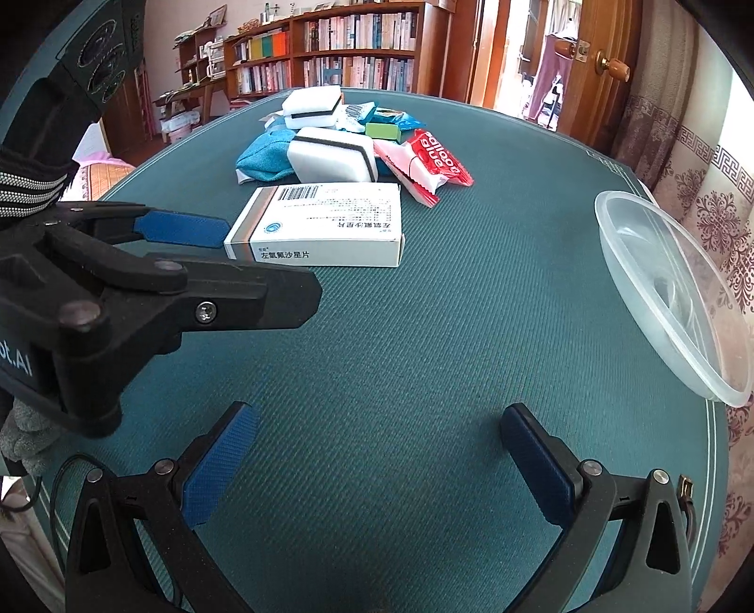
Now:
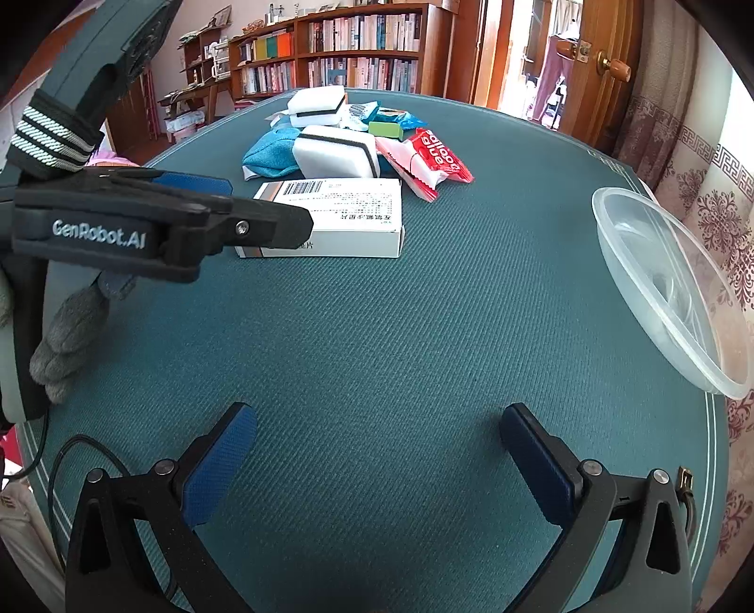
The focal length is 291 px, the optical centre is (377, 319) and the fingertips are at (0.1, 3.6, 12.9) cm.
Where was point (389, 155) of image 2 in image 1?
[388, 158]
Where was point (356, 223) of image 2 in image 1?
[354, 231]
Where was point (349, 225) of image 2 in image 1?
[347, 234]
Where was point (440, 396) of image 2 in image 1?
[443, 413]
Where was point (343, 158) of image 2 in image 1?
[339, 162]
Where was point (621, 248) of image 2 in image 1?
[623, 252]
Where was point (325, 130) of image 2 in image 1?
[321, 133]
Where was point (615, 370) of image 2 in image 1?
[615, 374]
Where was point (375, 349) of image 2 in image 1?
[376, 365]
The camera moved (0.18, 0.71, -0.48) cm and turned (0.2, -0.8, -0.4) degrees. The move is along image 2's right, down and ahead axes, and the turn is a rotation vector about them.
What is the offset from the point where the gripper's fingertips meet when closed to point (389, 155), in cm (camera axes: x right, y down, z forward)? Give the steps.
In image 1: (388, 158)
Lens distortion: too large to triangulate
Estimated depth ≈ 19.0 cm
Right of the camera ≈ 0.9 cm
Down from the camera ≈ -12.1 cm
Offset = (right, down, depth) − fingertips = (0.9, -12.1, 19.0) − (0.1, 3.6, 12.9) = (0.8, -15.7, 6.1) cm
Would closing now pinch that exact spot? no
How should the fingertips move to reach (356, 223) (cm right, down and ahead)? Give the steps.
In image 1: (354, 231)
Lens distortion: small
Without the rotation = (354, 231) rotated by (-0.2, 0.8, 0.4) degrees = (359, 232)
Disparity in y = 232 − 223 = 9 px, too small to triangulate
Estimated depth ≈ 15.5 cm
Right of the camera ≈ -1.2 cm
Down from the camera ≈ -5.3 cm
Offset = (right, down, depth) − fingertips = (-1.2, -5.3, 15.5) − (0.1, 3.6, 12.9) = (-1.3, -8.9, 2.6) cm
Would closing now pinch that exact spot? no
